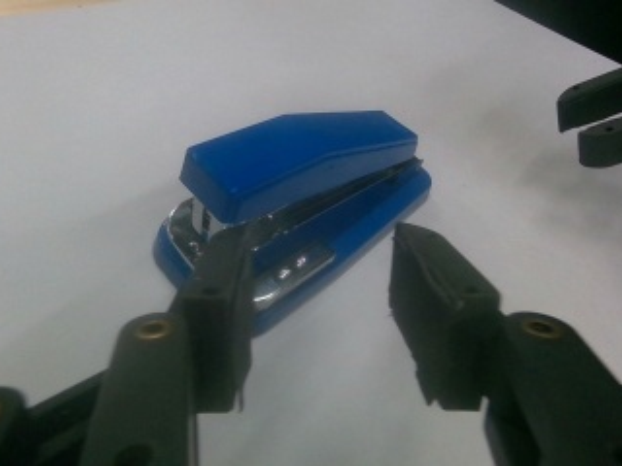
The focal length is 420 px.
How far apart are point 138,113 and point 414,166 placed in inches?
5.49

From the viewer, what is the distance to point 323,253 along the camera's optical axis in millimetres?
160

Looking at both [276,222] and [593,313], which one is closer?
[276,222]

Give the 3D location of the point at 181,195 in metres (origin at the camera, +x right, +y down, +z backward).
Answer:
(-0.057, -0.017, -0.180)

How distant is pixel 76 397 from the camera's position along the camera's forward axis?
0.204 ft

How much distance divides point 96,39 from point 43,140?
3.71 inches

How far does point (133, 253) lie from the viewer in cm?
15.6

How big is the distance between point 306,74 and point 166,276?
175 mm

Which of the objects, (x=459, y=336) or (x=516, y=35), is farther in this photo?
(x=516, y=35)

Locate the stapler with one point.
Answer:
[298, 208]

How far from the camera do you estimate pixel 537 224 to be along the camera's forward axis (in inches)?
9.08

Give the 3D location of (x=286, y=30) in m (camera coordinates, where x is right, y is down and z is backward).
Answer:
(-0.018, -0.148, -0.305)

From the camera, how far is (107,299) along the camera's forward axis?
0.465ft

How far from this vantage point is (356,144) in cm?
15.2

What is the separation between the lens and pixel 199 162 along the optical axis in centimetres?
11.5

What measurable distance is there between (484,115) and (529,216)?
95 mm

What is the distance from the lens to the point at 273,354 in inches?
5.71

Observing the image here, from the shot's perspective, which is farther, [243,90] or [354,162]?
[243,90]
